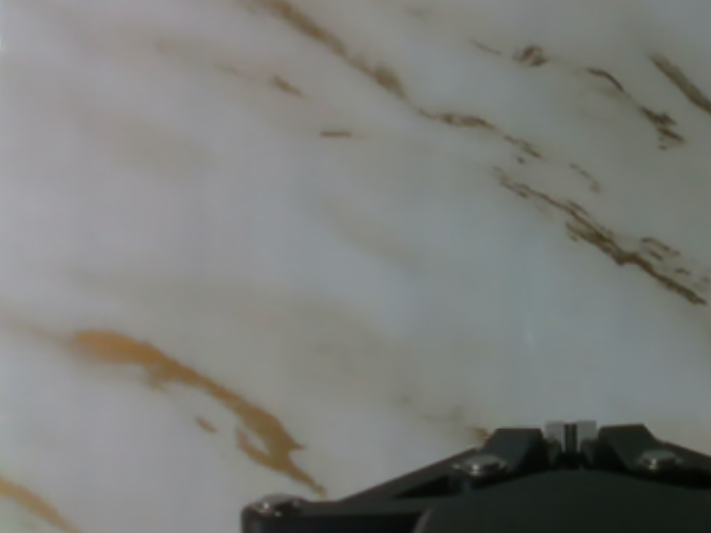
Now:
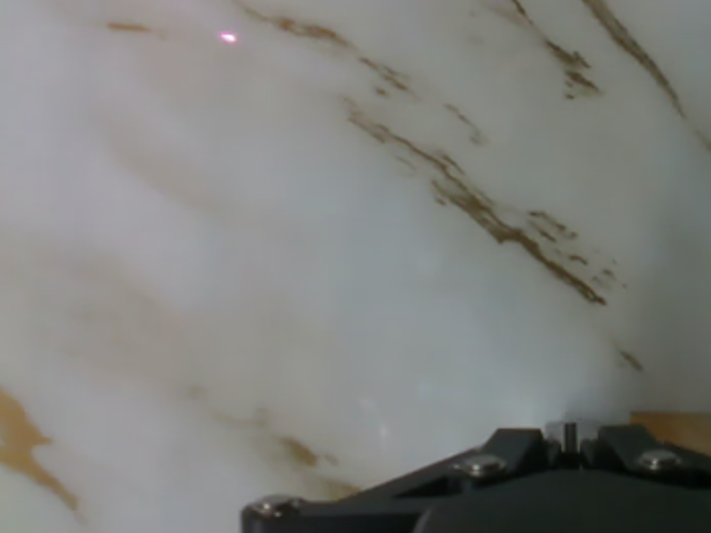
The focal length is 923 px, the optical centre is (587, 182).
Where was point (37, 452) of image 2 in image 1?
[294, 455]
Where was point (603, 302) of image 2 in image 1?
[704, 302]
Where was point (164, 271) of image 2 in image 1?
[375, 310]
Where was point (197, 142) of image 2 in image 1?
[391, 212]
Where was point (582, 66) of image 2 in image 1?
[670, 123]
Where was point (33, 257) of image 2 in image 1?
[280, 309]
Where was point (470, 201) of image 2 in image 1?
[595, 236]
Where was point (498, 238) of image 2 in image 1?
[619, 262]
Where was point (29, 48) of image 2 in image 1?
[266, 156]
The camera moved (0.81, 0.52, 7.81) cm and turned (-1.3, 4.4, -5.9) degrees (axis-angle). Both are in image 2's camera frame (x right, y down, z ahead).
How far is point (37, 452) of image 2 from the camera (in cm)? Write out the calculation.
Match in image 1: (294, 455)
Lens distortion: small
Corrected for the turn = (294, 455) rotated by (1.3, -4.4, 5.9) degrees = (190, 404)
Disparity in x = 190 - 37 = 153 px
Pixels from centre = 190 - 587 = -397 px
Depth = (focal length * move right - pixels from centre * move ahead) / disparity = (923 * 0.81 - (-397) * 7.81) / 153 = (747.63 - (-3100.57)) / 153 = 3848.2 / 153 = 25.2 cm
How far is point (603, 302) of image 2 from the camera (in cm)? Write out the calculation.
Match in image 1: (704, 302)
Lens distortion: small
Corrected for the turn = (704, 302) rotated by (1.3, -4.4, 5.9) degrees = (621, 288)
Disparity in x = 621 - 603 = 18 px
Pixels from centre = 621 - 587 = 34 px
Depth = (focal length * move right - pixels from centre * move ahead) / disparity = (923 * 0.81 - 34 * 7.81) / 18 = (747.63 - 265.54) / 18 = 482.09 / 18 = 26.8 cm
